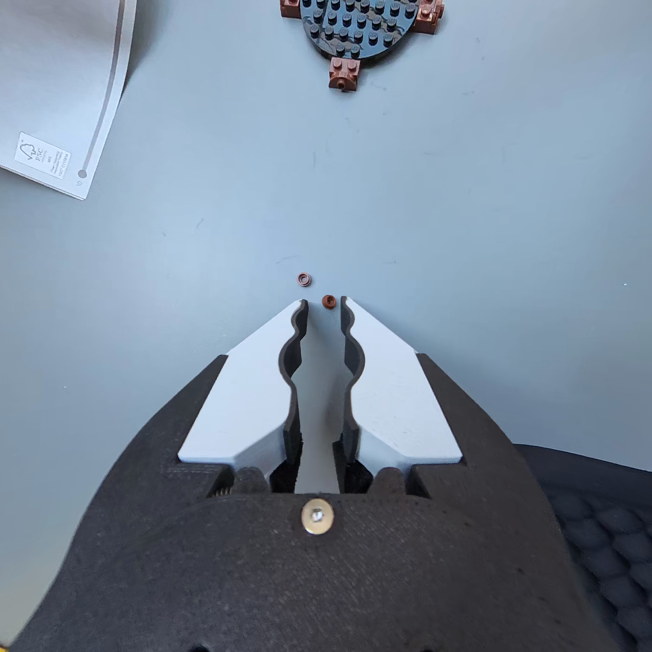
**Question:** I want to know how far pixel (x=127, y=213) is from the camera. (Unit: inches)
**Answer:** 6.6 in

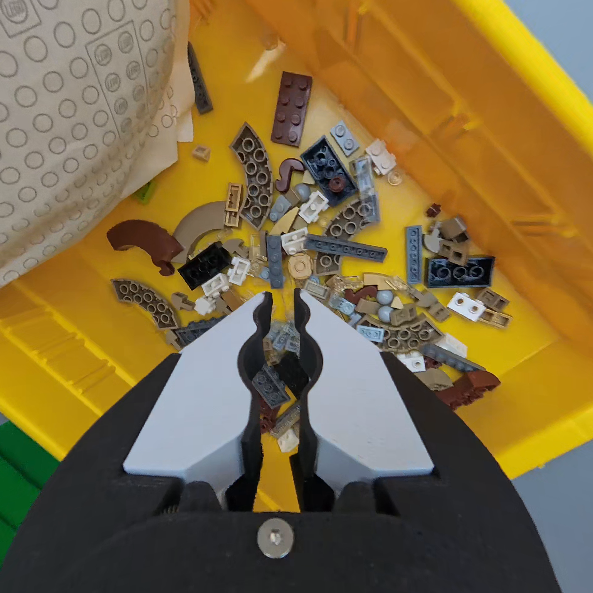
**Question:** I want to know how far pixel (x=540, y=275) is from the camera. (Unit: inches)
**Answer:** 5.8 in

